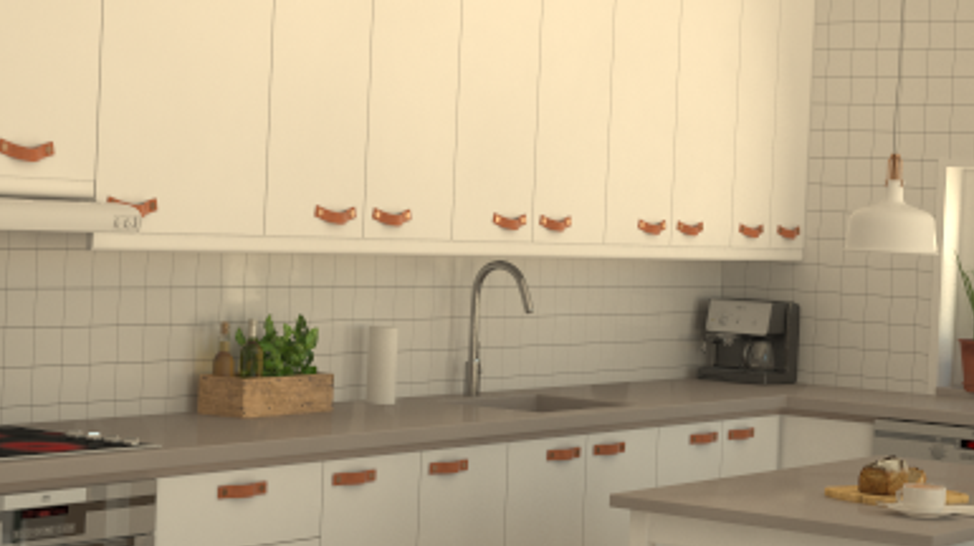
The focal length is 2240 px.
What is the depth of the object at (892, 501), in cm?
526.7
